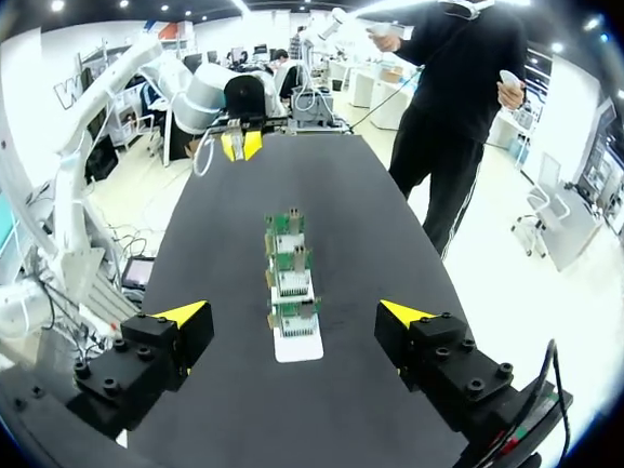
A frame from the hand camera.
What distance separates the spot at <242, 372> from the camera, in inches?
~12.5 in
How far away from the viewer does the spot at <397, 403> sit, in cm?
~28.2 cm
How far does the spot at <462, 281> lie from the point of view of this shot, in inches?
~52.6 in
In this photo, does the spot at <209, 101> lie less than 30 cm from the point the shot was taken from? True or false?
false
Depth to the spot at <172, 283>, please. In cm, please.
~41.8 cm
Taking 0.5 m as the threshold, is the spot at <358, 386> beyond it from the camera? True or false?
false
